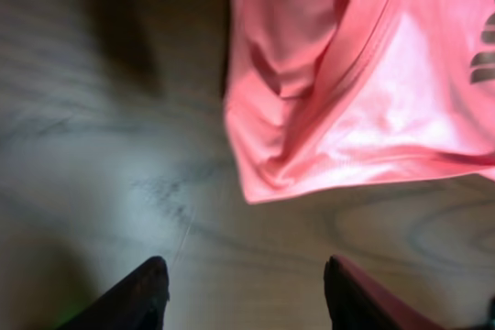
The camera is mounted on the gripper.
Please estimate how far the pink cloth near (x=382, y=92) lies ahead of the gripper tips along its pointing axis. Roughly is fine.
Looks like 10 centimetres.
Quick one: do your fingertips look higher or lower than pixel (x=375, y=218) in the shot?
In the shot, the fingertips appear lower than pixel (x=375, y=218).
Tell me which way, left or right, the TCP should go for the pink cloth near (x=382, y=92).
Pretty sure it's right.
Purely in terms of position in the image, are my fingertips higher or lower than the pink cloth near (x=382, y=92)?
In the image, the fingertips appear lower than the pink cloth near (x=382, y=92).
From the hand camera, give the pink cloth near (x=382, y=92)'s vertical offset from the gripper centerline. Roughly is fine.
That's 4 centimetres up, gripper frame.
